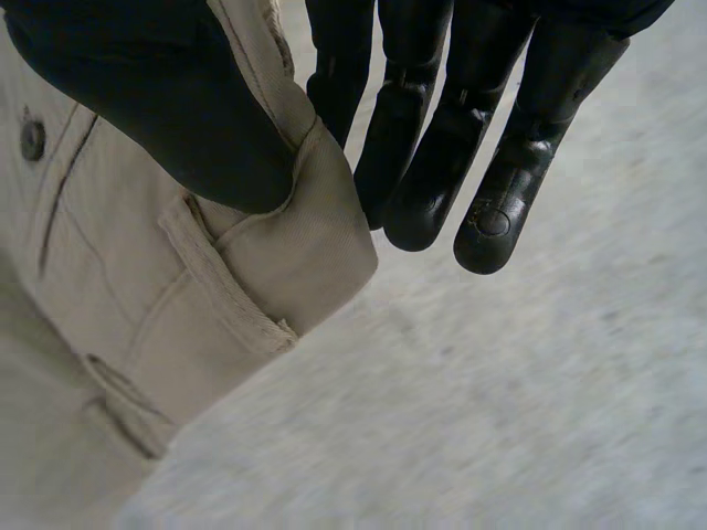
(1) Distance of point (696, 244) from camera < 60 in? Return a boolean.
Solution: True
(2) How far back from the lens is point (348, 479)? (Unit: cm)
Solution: ~54.7 cm
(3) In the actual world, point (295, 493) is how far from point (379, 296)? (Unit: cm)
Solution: ~26.9 cm
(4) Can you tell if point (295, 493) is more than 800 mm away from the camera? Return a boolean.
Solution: False
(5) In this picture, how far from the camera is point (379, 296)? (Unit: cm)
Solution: ~59.4 cm
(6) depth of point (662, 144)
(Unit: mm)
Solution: ~715 mm
